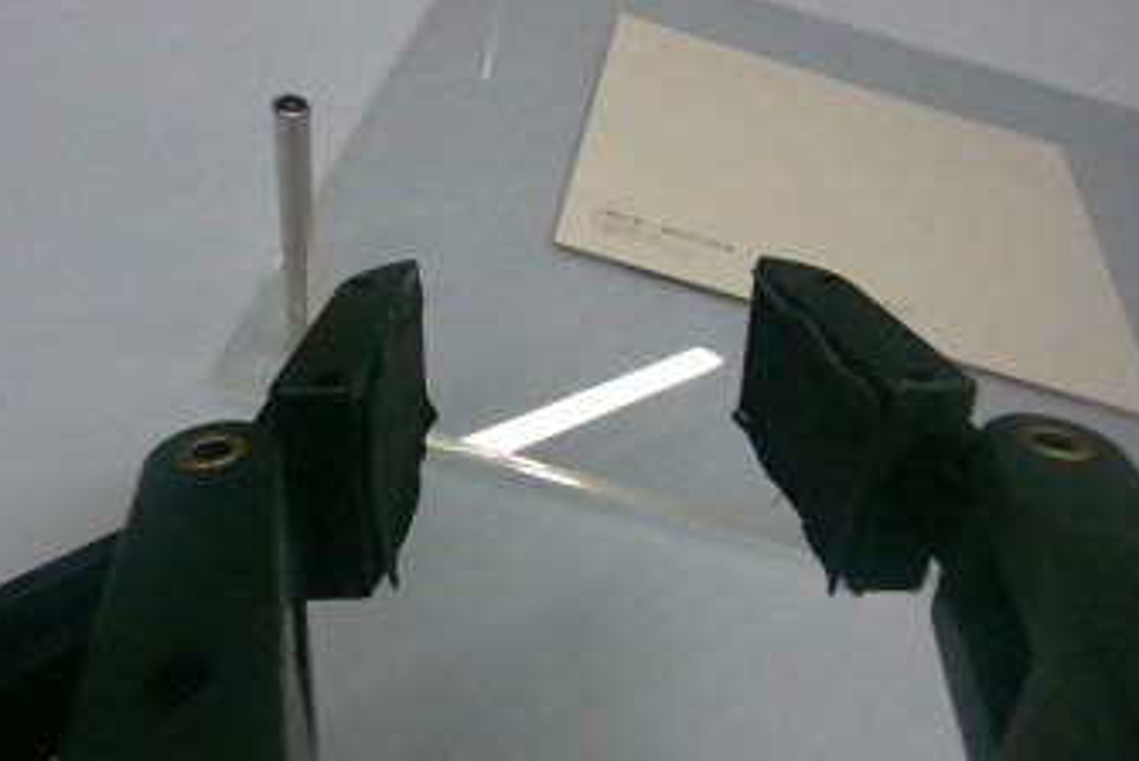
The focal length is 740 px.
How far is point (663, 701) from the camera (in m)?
0.142
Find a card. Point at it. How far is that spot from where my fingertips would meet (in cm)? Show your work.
Where the fingertips would meet: pixel (571, 319), depth: about 10.8 cm
Card: pixel (840, 199), depth: about 24.9 cm
Ahead = object depth - fingertip depth = 24.9 - 10.8 = 14.1 cm
Right of the fingertips: about 9.7 cm
Down from the fingertips: about -4.7 cm
Distance = sqrt(ahead^2 + right^2 + down^2) = sqrt(14.1^2 + 9.7^2 + (-4.7)^2) = 17.7 cm
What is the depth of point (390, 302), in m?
0.094
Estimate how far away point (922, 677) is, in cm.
15.5
